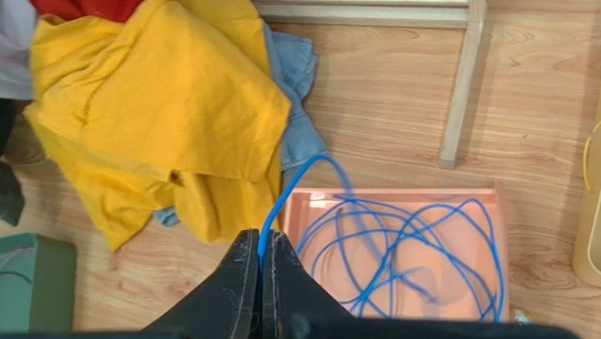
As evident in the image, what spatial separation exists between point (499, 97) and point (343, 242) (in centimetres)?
17.7

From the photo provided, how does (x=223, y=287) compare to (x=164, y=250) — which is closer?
(x=223, y=287)

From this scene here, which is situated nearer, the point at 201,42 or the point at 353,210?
the point at 201,42

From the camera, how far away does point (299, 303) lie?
0.088 meters

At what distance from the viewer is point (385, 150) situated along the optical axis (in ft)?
1.437

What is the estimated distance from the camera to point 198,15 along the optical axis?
0.403 metres

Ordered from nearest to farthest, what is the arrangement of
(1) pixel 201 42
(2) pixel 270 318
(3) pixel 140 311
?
(2) pixel 270 318 → (1) pixel 201 42 → (3) pixel 140 311

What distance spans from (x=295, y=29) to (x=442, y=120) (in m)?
0.178

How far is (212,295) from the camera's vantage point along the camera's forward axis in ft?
0.300

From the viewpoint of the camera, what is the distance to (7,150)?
0.582 metres

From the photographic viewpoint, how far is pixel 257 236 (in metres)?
0.134

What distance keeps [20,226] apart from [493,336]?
0.612 meters

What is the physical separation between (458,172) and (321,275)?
0.143 metres

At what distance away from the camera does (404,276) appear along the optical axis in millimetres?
397

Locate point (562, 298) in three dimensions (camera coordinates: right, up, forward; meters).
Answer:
(0.189, -0.094, 0.364)

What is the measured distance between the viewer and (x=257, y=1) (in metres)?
0.480

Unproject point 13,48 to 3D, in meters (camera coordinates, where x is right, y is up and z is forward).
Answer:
(-0.319, 0.135, 0.519)
